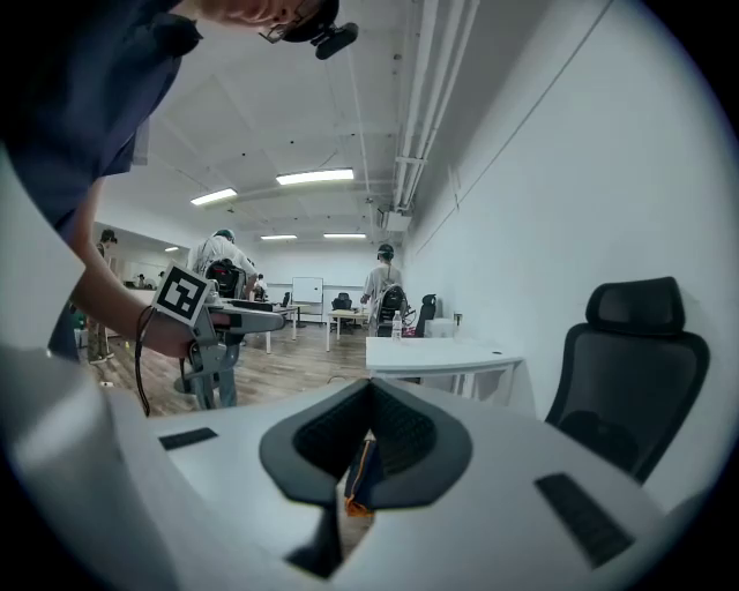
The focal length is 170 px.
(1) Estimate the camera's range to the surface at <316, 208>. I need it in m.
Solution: approximately 4.285 metres
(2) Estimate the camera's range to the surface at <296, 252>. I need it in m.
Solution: approximately 5.465 metres
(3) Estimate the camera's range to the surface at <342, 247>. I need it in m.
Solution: approximately 5.445 metres
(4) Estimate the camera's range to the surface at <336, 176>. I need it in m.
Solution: approximately 2.210 metres
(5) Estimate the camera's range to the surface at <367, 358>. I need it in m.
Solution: approximately 0.841 metres
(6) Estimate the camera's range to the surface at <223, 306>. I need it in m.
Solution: approximately 0.210 metres
